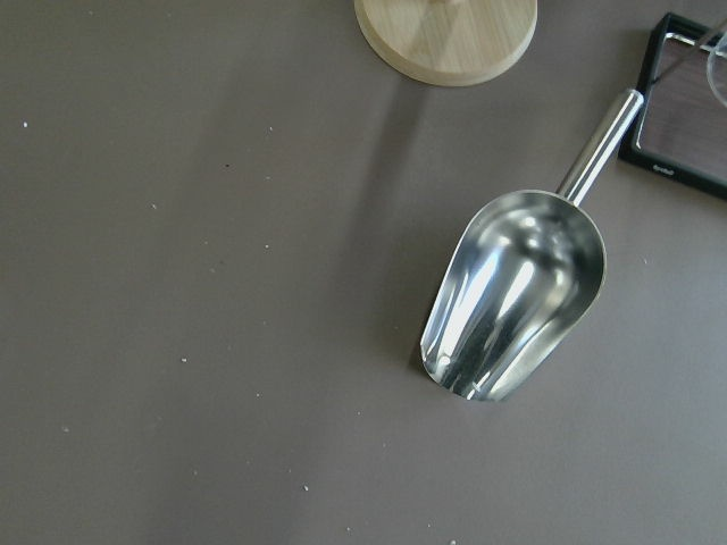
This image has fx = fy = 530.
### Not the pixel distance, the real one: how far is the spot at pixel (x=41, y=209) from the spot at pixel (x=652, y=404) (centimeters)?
Just about 45.6 centimeters.

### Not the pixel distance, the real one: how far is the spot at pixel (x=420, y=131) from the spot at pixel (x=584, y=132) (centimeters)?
Just about 13.1 centimeters.

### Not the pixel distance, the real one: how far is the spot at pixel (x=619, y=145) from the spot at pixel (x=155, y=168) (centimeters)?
Just about 35.7 centimeters.

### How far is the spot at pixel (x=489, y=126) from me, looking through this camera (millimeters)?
Its depth is about 411 millimeters.

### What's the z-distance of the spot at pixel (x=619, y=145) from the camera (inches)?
I'd say 16.3 inches.

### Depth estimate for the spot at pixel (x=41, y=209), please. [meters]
It's 0.370 meters away.

